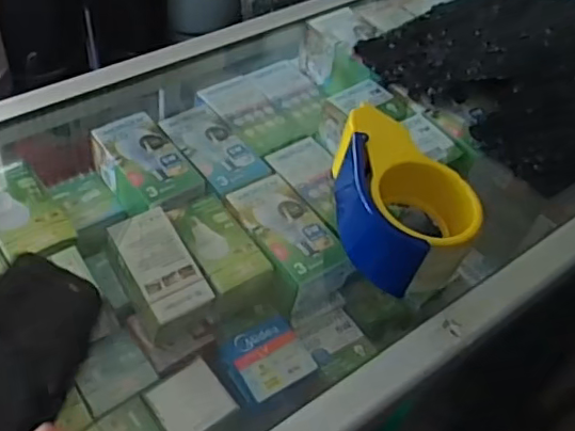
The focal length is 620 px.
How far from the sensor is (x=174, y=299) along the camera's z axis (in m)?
0.52

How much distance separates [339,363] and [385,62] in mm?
312

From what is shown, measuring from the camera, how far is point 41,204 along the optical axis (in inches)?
21.53

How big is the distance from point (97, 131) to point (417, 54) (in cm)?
34.3

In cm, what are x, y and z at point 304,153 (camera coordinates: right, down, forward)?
(1.6, -6.5, 65.0)

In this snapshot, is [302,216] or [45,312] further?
[302,216]

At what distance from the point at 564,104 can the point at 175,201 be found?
393 mm

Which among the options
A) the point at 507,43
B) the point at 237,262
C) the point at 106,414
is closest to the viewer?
the point at 106,414

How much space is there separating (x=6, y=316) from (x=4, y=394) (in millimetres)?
48

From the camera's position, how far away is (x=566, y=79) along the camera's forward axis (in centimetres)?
64.7

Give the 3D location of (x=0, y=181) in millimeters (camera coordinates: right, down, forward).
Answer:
(-265, -31, 555)

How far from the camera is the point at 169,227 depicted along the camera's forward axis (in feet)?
1.81

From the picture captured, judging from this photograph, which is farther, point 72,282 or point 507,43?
point 507,43

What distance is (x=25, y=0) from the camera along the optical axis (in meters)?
1.30

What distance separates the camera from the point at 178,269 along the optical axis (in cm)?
53.2

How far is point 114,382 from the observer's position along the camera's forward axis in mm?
517

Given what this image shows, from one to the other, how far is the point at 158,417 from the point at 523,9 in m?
0.61

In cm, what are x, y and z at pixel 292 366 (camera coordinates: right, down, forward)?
(0.3, 12.7, 53.0)

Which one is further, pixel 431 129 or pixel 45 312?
pixel 431 129

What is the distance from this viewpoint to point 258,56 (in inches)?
27.87

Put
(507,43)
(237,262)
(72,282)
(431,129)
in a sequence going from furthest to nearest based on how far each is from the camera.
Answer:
(507,43) > (431,129) > (237,262) > (72,282)

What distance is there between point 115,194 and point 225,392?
0.24 metres

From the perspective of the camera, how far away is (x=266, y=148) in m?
0.64
